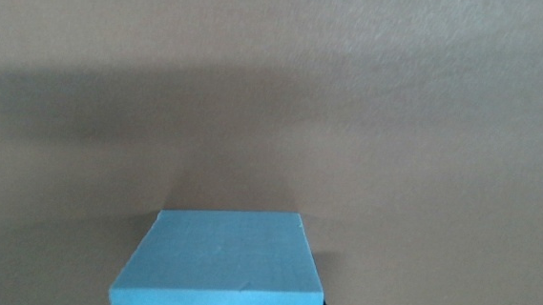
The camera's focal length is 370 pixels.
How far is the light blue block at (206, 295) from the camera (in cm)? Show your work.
Actual size ~ 6.1 cm
Endpoints: (110, 295), (323, 295)
Apparent size = 323 - 110 = 213 px
Depth = focal length * actual size / apparent size = 370 * 6.1 / 213 = 10.6 cm
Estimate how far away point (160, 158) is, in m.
0.155
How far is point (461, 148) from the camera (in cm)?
15.0
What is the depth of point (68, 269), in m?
0.169
